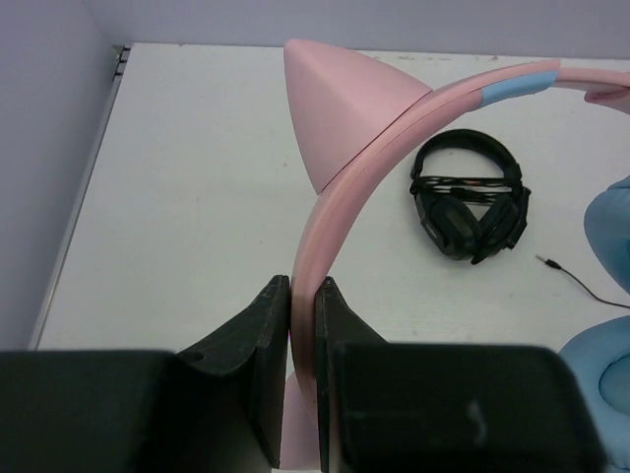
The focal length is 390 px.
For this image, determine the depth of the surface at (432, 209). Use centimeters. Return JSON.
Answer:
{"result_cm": 50.9}
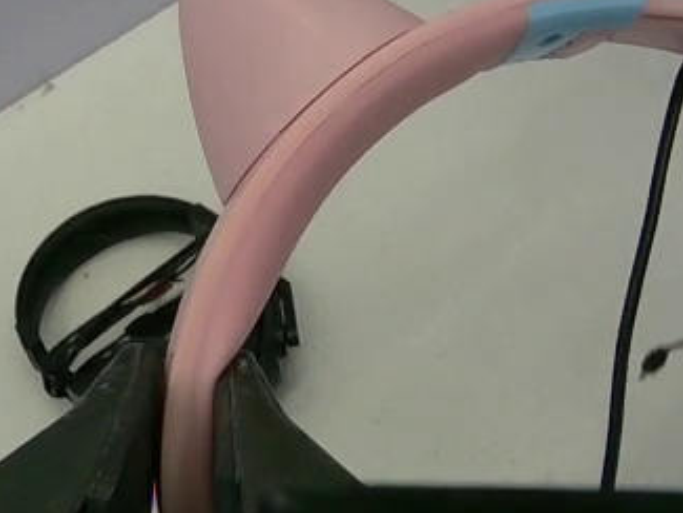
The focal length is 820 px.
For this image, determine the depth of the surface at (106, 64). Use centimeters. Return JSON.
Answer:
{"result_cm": 70.8}
